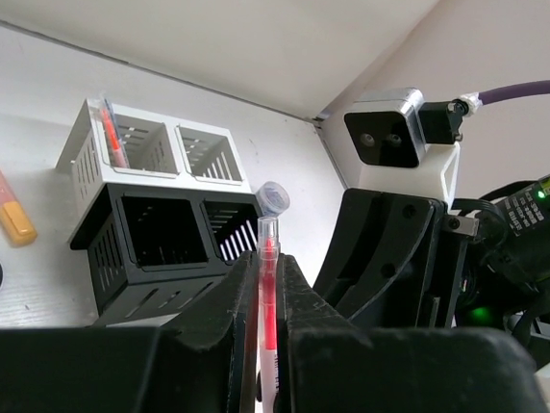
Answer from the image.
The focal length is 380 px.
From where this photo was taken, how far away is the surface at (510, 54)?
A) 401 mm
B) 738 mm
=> B
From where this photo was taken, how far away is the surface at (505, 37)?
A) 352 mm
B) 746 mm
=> B
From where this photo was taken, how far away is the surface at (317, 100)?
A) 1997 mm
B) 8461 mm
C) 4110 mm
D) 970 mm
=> D
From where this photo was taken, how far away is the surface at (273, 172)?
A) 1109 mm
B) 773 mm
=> B
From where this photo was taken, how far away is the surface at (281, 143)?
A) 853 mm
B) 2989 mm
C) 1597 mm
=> A
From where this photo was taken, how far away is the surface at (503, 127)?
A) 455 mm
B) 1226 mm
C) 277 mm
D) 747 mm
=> D
